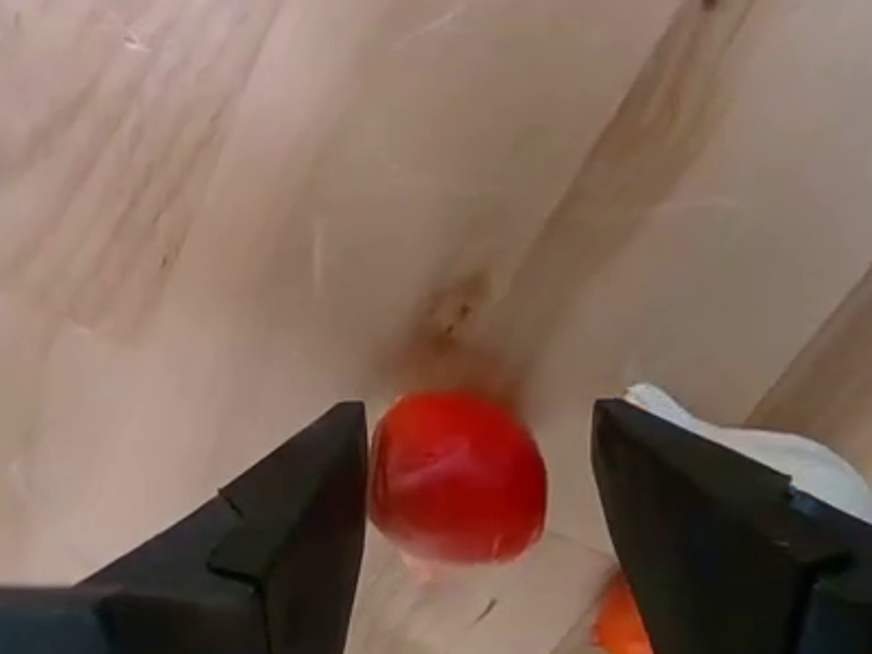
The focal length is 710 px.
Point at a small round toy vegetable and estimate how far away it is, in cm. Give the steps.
Pixel: (455, 453)
Edges: (372, 476), (545, 476)
Size in pixels = 545 − 372 = 173 px
Real size ≈ 2.6 cm
Depth = focal length × real size ÷ size in pixels = 710 × 2.6 ÷ 173 = 10.7 cm
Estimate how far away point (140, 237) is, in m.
0.104
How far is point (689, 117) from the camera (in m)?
0.097
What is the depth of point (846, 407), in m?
0.116
